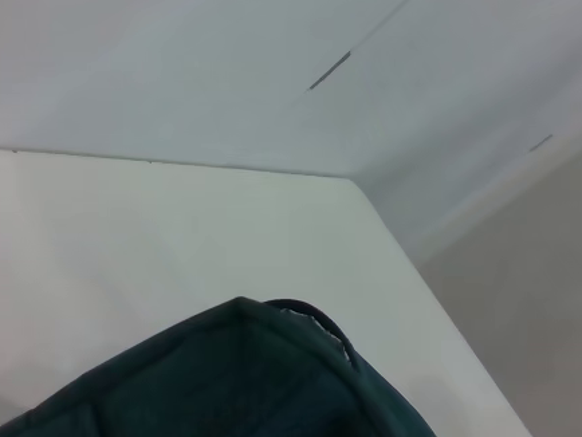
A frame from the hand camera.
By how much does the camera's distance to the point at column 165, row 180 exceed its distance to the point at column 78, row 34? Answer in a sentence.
Depth difference is 18.6 cm.
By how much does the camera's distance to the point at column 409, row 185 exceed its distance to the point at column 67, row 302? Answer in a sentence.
Depth difference is 62.6 cm.
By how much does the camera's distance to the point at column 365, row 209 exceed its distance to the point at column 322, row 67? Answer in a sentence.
Depth difference is 27.5 cm.
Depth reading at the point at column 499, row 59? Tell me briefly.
82.8 cm, roughly.
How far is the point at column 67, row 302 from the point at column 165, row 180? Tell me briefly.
Somewhere around 18.1 cm.
